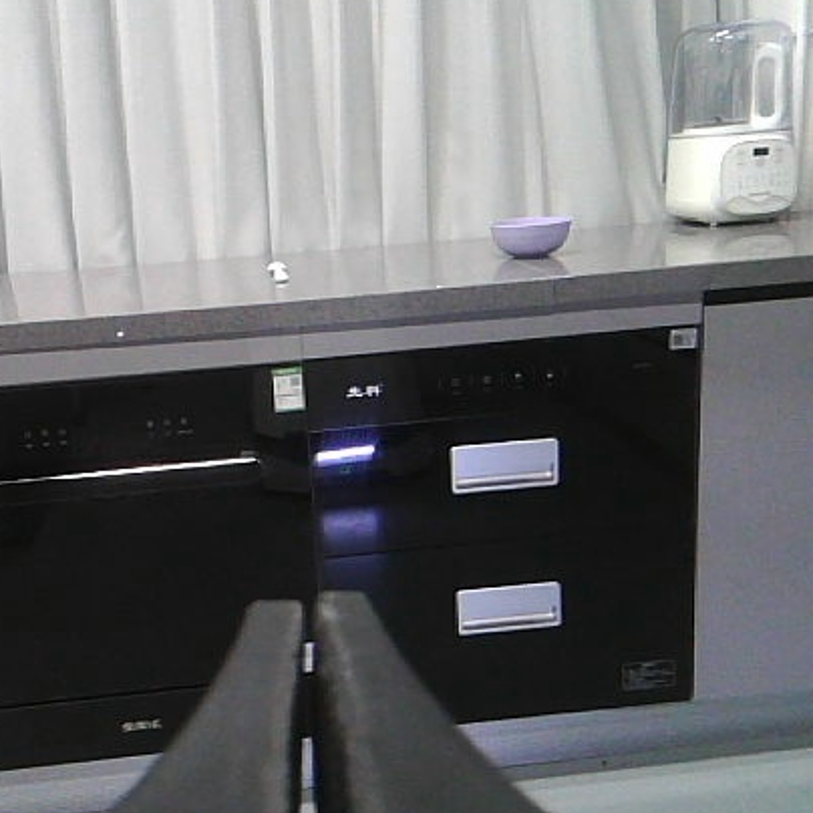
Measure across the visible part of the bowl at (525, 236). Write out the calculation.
Real size ≈ 11.4 cm
Edges: (494, 236), (566, 236)
Size in the image = 566 - 494 = 72 px
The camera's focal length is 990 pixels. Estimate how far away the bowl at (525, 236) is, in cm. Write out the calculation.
Depth = focal length * real size / size in the image = 990 * 11.4 / 72 = 156.8 cm
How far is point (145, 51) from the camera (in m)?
1.910
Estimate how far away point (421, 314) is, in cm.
142.1
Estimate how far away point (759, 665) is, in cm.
161.8
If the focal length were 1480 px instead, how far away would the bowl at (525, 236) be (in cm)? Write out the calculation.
Depth = focal length * real size / size in the image = 1480 * 11.4 / 72 = 234.3 cm
